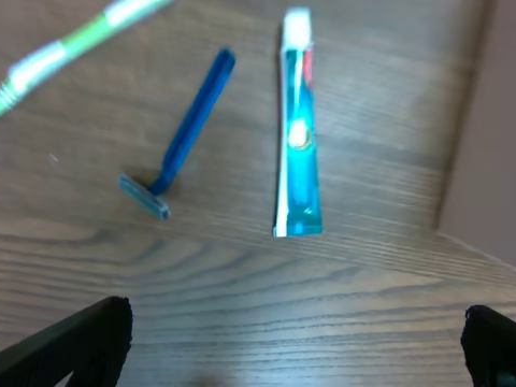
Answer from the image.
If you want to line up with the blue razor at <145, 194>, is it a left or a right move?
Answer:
Left
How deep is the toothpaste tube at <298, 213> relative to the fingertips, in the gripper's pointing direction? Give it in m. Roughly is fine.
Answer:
0.14 m
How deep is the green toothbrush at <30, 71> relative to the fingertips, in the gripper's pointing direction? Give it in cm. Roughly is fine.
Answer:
15 cm
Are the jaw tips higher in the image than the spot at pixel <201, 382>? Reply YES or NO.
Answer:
YES
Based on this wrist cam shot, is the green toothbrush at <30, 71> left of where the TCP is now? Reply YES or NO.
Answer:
YES
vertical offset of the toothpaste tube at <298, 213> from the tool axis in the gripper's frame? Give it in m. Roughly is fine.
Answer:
0.04 m down
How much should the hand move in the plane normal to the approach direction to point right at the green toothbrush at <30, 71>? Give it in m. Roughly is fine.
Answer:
0.16 m to the left / 0.05 m up
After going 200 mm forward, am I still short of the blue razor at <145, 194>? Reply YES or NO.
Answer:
NO
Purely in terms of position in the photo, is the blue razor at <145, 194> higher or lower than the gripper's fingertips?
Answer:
Higher
